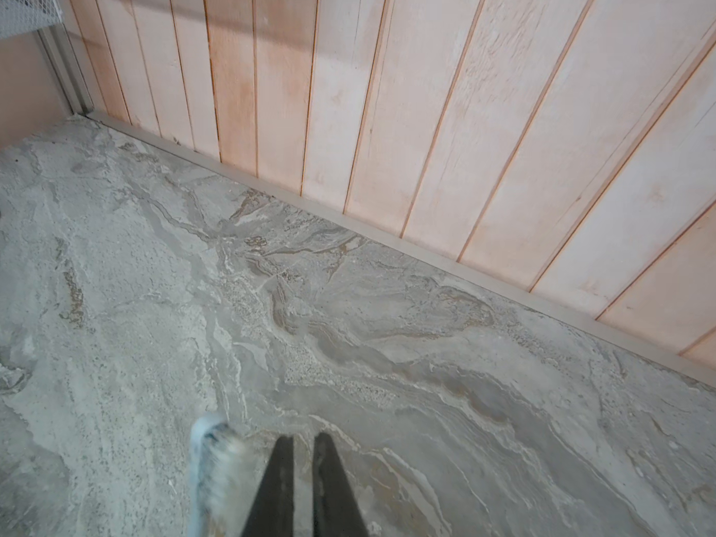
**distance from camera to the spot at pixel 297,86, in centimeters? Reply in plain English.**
Around 39.2 cm.

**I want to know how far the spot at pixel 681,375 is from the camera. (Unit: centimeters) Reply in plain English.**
The camera is 35.7 cm from the spot at pixel 681,375.

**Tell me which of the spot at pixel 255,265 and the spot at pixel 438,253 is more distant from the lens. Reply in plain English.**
the spot at pixel 438,253

